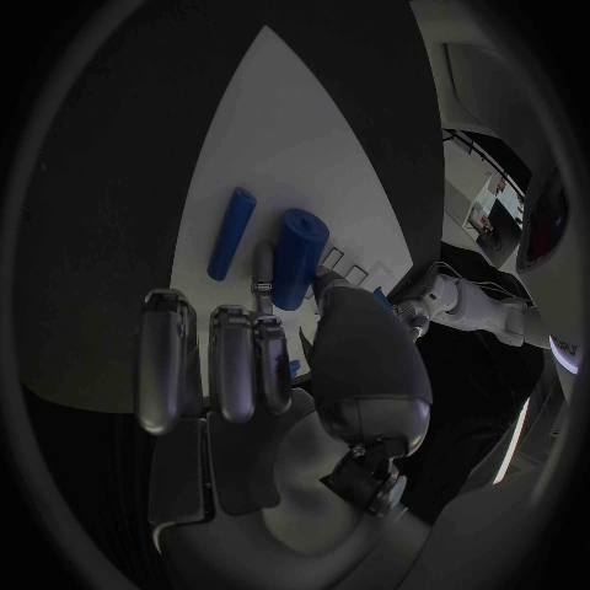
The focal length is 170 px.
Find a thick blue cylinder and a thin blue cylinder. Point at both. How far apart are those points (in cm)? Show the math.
Thick blue cylinder: at (295, 255), depth ≈ 10.7 cm
Thin blue cylinder: at (230, 232), depth ≈ 8.9 cm
Gap across the image ≈ 3.8 cm
Depth gap = 10.7 - 8.9 = 1.8 cm
Total distance = √(gap across the image² + depth gap²) = √(3.8² + 1.8²) = 4.2 cm
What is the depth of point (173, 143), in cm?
5.8
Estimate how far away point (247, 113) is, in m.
0.07
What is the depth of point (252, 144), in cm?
7.6
